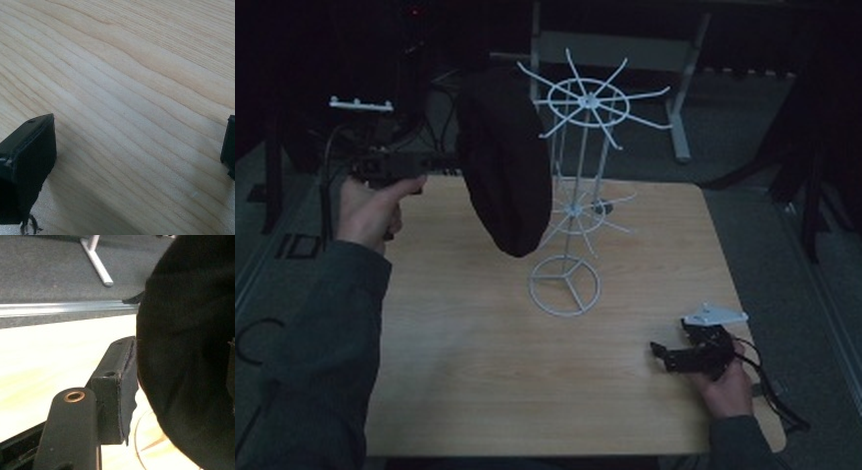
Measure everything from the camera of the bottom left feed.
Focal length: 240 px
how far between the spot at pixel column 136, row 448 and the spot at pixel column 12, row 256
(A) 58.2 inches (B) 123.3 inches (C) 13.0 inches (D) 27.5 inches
(A)
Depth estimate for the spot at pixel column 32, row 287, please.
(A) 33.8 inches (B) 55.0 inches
(B)
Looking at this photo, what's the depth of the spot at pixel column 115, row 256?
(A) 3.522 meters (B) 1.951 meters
(B)
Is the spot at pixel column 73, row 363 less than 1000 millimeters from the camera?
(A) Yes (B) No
(A)
